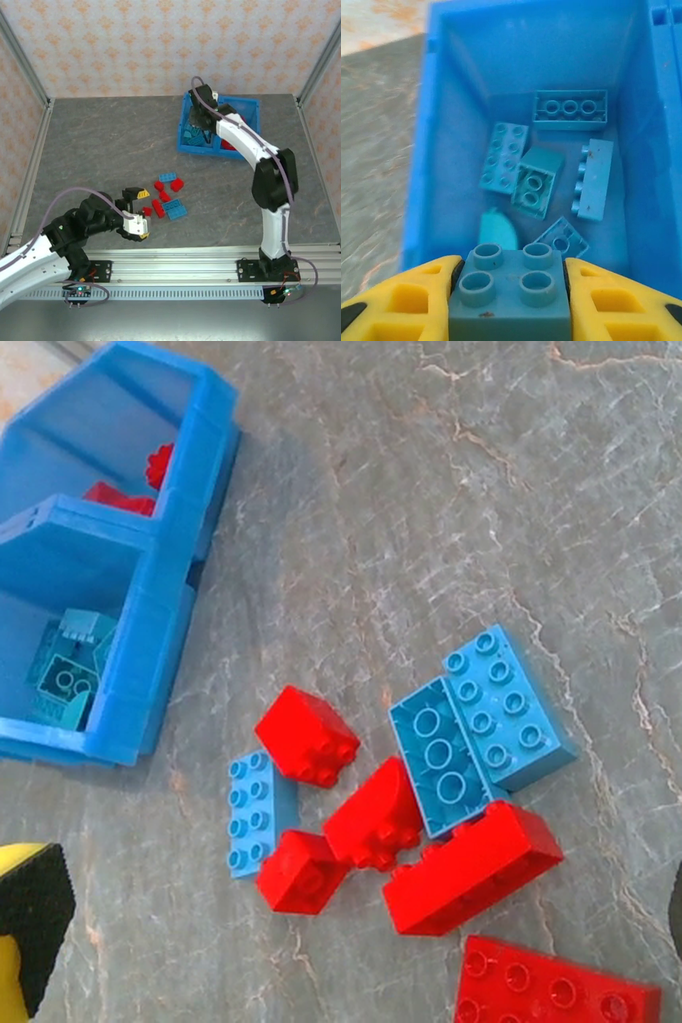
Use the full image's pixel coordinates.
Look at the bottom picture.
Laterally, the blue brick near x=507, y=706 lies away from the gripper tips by 5.5 cm to the right.
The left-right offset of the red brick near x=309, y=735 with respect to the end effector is 3.1 cm to the left.
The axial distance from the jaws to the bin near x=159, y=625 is 32.0 cm.
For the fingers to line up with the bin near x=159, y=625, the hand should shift 14.7 cm to the left.
